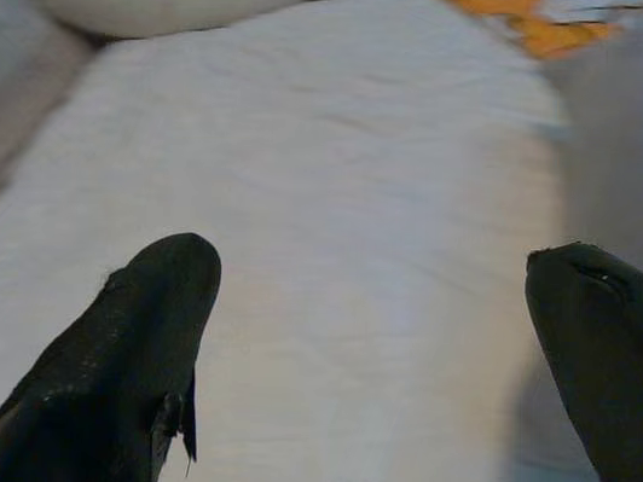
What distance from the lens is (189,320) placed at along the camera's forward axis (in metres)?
0.087

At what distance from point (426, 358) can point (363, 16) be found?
74.7 cm

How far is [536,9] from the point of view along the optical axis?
30.87 inches

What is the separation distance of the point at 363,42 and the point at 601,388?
2.693 ft

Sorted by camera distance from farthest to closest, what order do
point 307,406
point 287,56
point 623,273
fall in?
point 287,56 → point 307,406 → point 623,273

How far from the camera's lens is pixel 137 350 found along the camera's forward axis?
2.61 inches

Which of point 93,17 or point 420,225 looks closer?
point 420,225

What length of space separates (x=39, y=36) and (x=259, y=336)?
79.2cm

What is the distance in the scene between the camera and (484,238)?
422 millimetres

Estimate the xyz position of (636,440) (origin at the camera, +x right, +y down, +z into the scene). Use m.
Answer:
(0.044, 0.028, 0.069)

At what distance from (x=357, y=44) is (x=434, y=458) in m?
0.695

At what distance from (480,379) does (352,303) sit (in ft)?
0.365

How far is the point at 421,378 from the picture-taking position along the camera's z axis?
0.330m

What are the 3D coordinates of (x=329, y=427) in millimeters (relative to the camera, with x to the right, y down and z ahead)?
(5, 116, 313)

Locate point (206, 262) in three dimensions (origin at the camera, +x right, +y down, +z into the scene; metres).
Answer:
(-0.023, 0.004, 0.099)

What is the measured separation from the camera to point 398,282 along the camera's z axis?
15.73 inches

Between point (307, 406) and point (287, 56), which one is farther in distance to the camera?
point (287, 56)

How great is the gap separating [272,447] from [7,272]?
13.42 inches

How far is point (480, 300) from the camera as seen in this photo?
1.222 feet

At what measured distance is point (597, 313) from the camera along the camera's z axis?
7.8 centimetres

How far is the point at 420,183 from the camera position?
19.51 inches

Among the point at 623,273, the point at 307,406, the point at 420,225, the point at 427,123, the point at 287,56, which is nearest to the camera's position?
the point at 623,273

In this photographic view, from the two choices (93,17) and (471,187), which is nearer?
(471,187)
